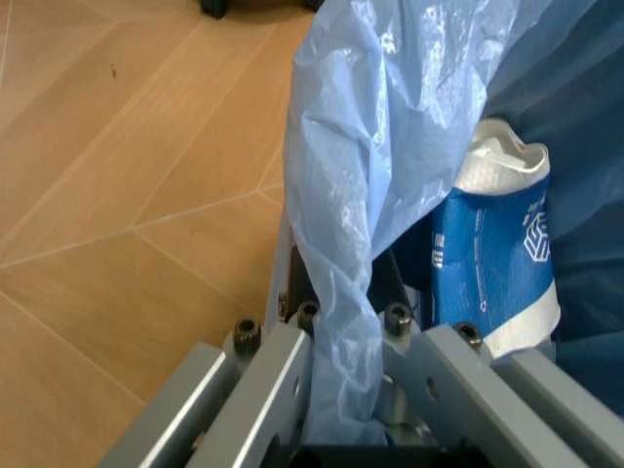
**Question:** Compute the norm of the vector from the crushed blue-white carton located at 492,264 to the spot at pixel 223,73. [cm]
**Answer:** Around 58.4 cm

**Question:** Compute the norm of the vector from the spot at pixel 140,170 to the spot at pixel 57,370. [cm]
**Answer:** Around 25.1 cm

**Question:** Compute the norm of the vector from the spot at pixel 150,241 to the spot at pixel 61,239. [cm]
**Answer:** Around 12.9 cm

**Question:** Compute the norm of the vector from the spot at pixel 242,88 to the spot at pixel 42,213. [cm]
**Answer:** Around 36.8 cm

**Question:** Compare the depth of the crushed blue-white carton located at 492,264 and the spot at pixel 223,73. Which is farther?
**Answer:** The spot at pixel 223,73

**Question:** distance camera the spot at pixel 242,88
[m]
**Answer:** Around 0.626 m

